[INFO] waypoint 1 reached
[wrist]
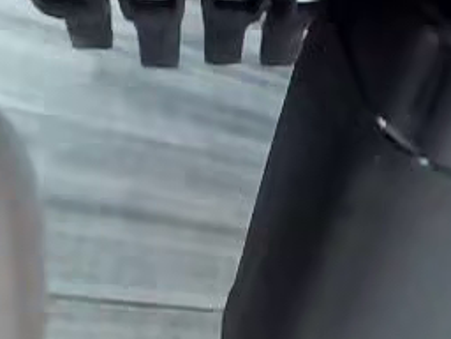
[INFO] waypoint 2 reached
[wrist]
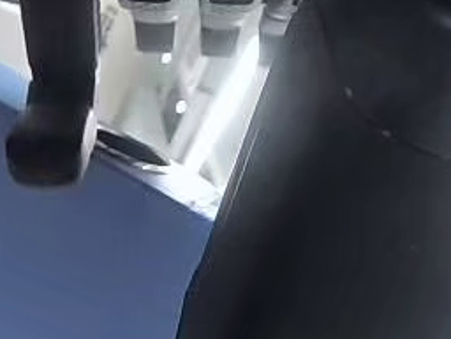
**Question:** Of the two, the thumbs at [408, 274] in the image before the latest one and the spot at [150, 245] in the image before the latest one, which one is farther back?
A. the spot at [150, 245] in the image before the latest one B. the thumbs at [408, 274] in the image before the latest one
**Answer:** A

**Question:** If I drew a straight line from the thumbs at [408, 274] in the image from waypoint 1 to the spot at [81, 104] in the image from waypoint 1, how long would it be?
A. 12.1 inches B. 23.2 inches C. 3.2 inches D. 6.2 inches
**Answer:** B

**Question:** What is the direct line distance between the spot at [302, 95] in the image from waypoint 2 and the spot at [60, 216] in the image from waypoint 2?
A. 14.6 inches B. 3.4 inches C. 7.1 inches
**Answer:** B

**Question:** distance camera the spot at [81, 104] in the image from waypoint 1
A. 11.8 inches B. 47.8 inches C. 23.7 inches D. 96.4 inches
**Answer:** C

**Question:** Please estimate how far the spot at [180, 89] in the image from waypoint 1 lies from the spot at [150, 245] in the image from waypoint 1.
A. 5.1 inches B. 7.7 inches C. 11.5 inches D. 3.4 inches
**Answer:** B

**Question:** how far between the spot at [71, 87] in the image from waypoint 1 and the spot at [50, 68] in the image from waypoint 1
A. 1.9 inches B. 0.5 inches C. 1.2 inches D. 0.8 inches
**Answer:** C

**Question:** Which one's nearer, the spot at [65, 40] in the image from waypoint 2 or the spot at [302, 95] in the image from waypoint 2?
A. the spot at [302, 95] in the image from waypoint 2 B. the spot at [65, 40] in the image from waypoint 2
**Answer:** A

